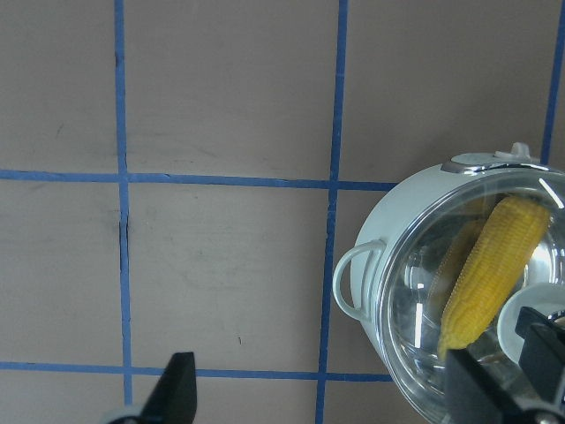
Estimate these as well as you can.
the corn at (494, 265) lateral position vs fingertips = 0.189 m right
L/R of the pot at (353, 282) w.r.t. gripper = right
the pot at (353, 282) approach depth from the jaw tips = 0.251 m
